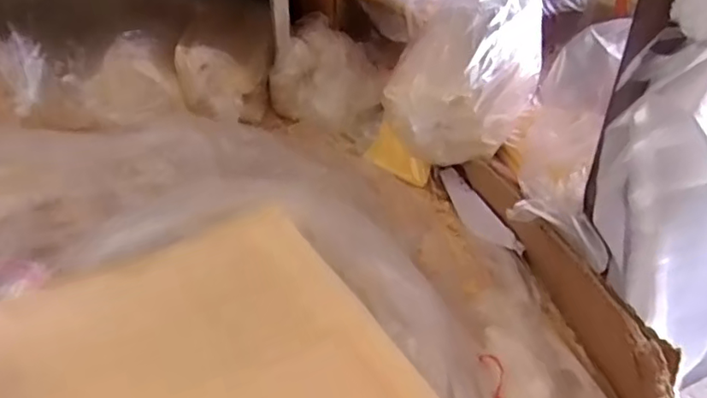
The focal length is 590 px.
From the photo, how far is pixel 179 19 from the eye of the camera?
1.029m

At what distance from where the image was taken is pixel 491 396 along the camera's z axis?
57.5cm

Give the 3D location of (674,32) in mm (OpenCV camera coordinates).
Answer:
(263, -136, 458)

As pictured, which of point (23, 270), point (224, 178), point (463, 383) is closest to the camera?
point (463, 383)

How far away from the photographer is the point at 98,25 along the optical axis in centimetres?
96.0

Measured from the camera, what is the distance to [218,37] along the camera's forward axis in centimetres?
100.0

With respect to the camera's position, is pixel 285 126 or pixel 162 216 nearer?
pixel 162 216

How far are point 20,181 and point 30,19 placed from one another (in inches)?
10.02

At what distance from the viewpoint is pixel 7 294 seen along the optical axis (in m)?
0.637

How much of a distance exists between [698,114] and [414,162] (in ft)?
1.620

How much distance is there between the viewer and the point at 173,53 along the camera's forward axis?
94.9cm

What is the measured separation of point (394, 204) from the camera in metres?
0.796

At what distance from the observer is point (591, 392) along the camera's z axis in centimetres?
57.4

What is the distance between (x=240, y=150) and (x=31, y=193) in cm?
27.4

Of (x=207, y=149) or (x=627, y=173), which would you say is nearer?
(x=627, y=173)

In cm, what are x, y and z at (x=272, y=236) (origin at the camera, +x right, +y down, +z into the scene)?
(-9.6, 4.5, 71.6)

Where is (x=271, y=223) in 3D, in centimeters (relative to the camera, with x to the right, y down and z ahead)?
(-10.0, 3.1, 73.5)

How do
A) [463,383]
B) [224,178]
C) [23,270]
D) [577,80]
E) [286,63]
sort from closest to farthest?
1. [463,383]
2. [23,270]
3. [577,80]
4. [224,178]
5. [286,63]

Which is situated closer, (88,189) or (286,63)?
(88,189)

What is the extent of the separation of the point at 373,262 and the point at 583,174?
0.246m

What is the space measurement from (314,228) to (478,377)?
25.8 cm

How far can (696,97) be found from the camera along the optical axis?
400 mm

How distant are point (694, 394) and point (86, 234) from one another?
0.836 meters
